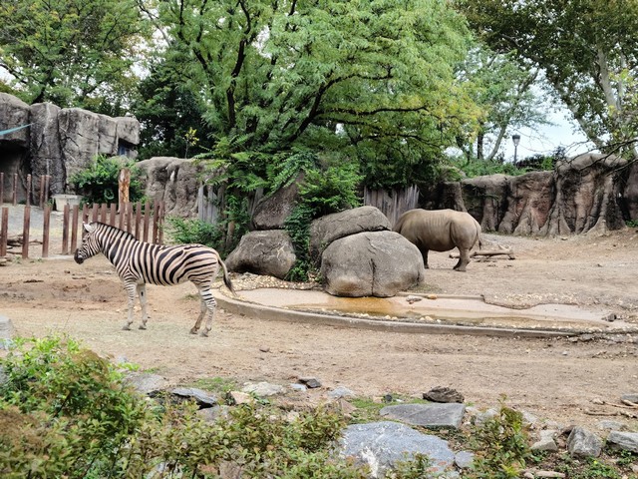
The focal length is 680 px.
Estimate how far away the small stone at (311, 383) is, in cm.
574.6
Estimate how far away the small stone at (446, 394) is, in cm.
532.4
